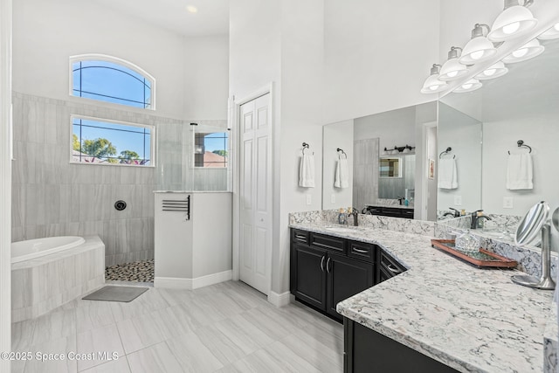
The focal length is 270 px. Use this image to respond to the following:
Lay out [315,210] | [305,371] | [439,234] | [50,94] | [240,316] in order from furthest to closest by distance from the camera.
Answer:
[50,94]
[315,210]
[240,316]
[439,234]
[305,371]

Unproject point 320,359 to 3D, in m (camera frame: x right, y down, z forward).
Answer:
(0.33, 1.38, 2.11)

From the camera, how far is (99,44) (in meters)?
4.41

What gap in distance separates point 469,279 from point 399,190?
147 centimetres

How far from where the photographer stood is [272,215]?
3150 mm

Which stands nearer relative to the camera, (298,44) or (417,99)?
(417,99)

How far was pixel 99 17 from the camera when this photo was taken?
14.3ft

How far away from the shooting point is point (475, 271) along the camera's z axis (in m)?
1.51

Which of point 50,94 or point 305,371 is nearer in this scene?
point 305,371

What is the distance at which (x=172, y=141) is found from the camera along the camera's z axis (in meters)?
3.76

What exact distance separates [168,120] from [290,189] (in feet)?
10.9

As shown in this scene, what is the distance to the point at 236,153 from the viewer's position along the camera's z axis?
12.6 ft

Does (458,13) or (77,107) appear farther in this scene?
(77,107)

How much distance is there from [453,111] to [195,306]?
3251 millimetres

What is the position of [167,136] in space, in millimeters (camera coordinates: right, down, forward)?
(-1599, -709, 3779)

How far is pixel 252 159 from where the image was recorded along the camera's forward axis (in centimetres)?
354

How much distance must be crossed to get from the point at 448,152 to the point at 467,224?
642 millimetres

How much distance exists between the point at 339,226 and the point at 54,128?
14.6 feet

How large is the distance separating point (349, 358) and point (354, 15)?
3.45 m

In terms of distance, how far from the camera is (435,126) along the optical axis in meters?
2.44

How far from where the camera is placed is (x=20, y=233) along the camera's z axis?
376 centimetres

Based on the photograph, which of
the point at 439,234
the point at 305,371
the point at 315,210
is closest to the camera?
the point at 305,371

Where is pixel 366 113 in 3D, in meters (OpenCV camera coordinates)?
(0.99, -0.83, 3.03)
